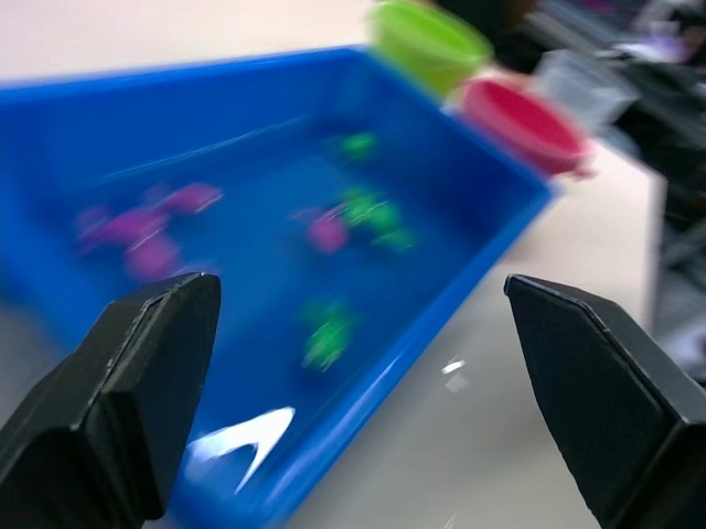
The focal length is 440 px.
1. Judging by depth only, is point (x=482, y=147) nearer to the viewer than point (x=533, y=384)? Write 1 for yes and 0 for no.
0
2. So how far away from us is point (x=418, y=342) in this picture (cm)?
18.1 centimeters
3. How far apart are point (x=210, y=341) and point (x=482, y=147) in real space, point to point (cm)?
28.9 centimeters
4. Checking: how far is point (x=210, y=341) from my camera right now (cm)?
9.5 centimeters
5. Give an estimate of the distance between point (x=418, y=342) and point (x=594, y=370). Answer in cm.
11.2 centimeters
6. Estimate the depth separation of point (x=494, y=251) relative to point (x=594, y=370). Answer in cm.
16.1 centimeters
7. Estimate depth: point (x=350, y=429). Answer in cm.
14.9 centimeters
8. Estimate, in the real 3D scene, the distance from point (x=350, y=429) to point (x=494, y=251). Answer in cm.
12.9 centimeters
